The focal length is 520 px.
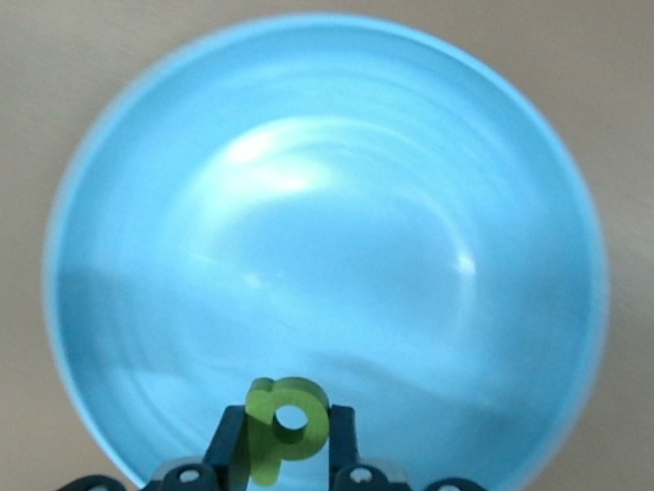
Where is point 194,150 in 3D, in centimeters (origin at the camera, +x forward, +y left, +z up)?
(19.3, 4.9, 3.5)

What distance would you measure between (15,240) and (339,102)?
144mm

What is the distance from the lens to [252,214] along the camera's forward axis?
19.9 cm

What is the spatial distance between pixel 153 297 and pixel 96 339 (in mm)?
26

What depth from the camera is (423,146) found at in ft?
0.630

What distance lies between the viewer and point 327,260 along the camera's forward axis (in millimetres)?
201

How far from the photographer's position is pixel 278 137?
195 mm

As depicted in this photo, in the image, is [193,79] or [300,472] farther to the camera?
[300,472]

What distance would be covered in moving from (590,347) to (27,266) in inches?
8.76

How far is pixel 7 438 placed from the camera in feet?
0.730

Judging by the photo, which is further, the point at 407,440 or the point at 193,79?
the point at 407,440

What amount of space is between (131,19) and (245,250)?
0.326ft

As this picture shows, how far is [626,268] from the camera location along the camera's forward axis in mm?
207

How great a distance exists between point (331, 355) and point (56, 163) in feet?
0.441

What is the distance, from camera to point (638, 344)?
0.211 m

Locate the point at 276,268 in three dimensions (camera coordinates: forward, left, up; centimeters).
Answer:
(20.1, 2.0, -0.9)

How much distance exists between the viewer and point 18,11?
0.200m

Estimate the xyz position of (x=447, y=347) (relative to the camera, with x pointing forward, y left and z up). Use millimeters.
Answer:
(203, -47, -40)

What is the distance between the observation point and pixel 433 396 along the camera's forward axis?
20.6 cm

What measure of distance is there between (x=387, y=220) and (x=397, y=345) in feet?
0.164
